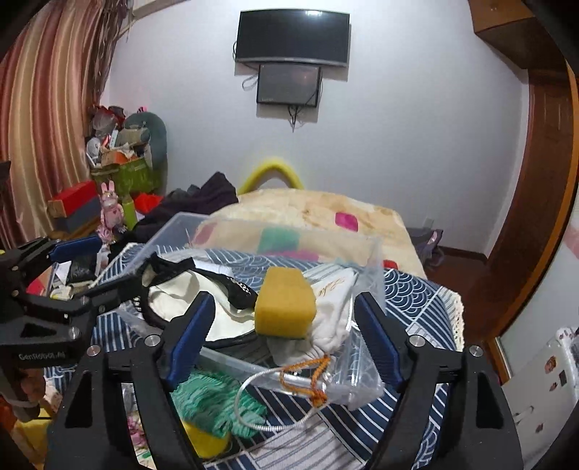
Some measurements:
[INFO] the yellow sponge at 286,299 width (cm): 4.0
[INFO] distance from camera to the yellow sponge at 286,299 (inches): 5.9
